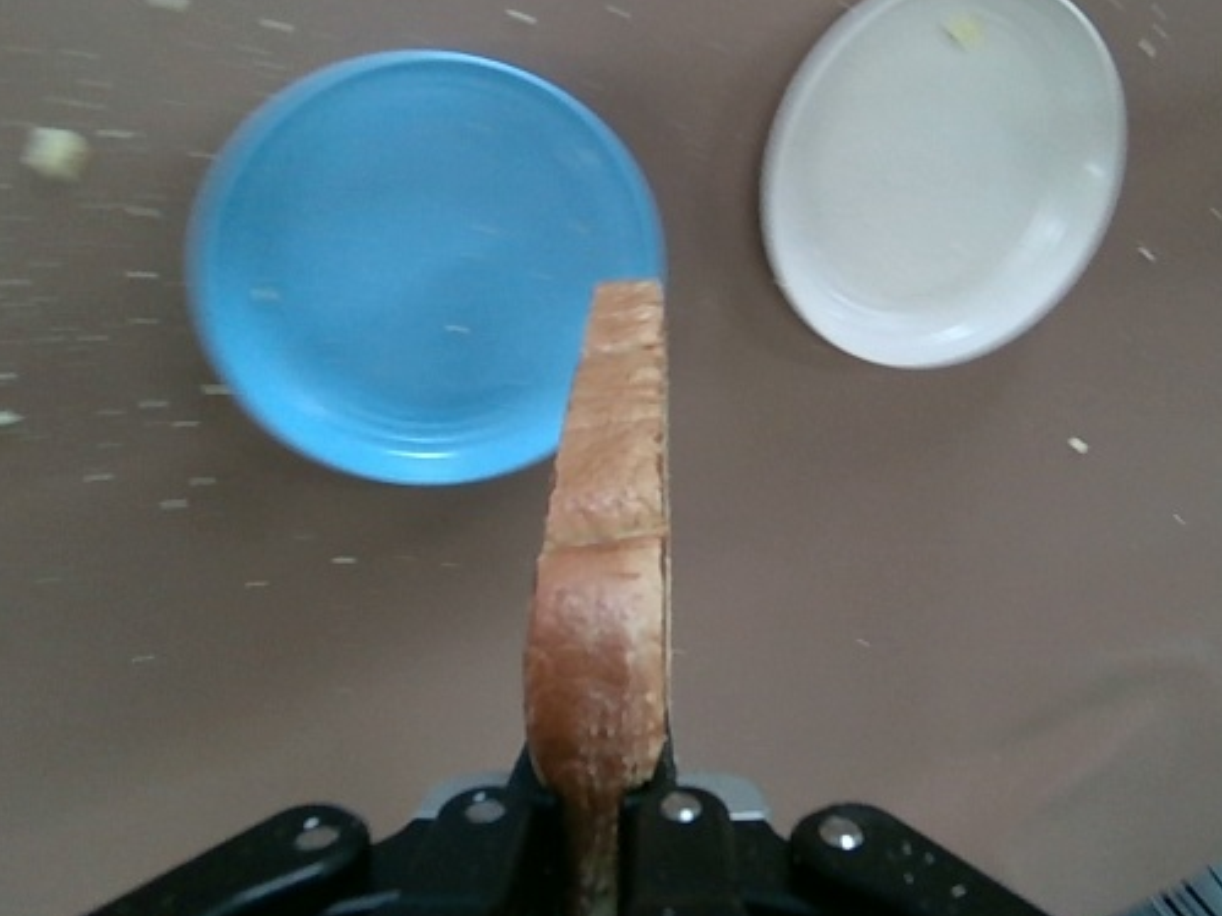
- Would the test x > width / 2 evaluate to true for the blue plate at x=407, y=229?
- no
- Once the photo is flipped left to right, which side of the frame holds the blue plate at x=407, y=229, left or right?
- right
